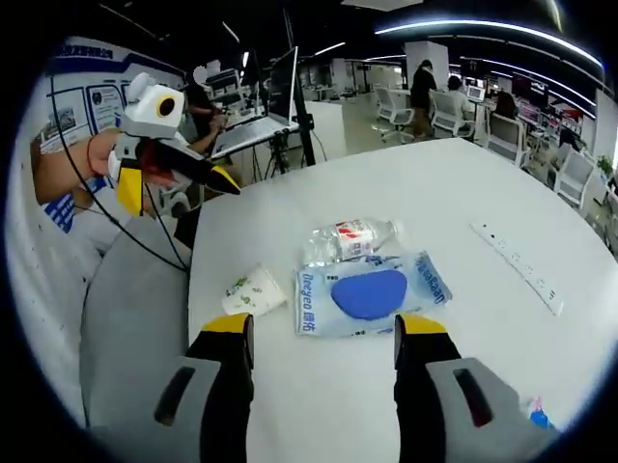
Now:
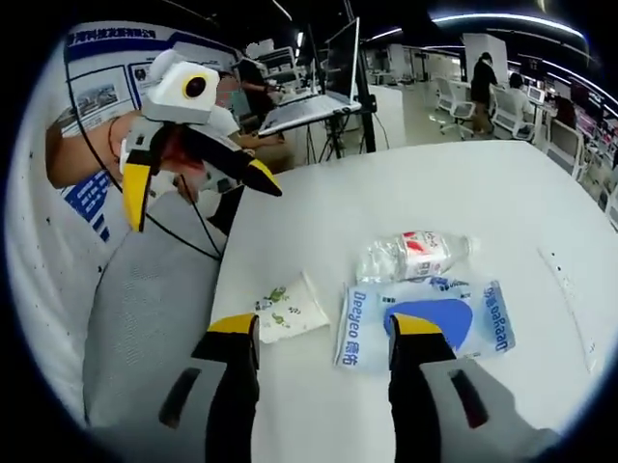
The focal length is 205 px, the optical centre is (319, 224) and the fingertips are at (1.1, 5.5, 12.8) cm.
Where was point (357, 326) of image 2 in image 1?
[310, 300]
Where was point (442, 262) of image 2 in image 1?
[371, 242]
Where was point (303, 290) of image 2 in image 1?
[262, 274]
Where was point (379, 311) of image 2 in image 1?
[325, 286]
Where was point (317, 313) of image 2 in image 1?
[275, 291]
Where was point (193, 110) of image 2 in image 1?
[164, 126]
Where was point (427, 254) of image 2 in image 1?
[356, 236]
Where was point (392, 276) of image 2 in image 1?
[332, 259]
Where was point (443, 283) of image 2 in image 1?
[377, 259]
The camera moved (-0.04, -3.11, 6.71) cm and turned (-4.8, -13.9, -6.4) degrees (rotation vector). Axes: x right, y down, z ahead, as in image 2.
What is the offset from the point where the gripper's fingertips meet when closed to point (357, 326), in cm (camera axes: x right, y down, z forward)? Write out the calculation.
In image 1: (310, 300)
Lens distortion: too large to triangulate
Depth ~ 20.6 cm
Right of the camera ~ 4.3 cm
Down from the camera ~ 11.5 cm
From the fingertips = (right, down, depth) - fingertips = (4.3, 11.5, 20.6) - (1.1, 5.5, 12.8) = (3.2, 6.0, 7.8) cm
Between the fingers? no
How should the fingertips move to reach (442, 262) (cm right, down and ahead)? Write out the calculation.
In image 1: (371, 242)
Lens distortion: too large to triangulate
Depth ~ 21.4 cm
Right of the camera ~ 15.1 cm
Down from the camera ~ 4.7 cm
From the fingertips = (right, down, depth) - fingertips = (15.1, 4.7, 21.4) - (1.1, 5.5, 12.8) = (14.0, -0.8, 8.6) cm
Between the fingers? no
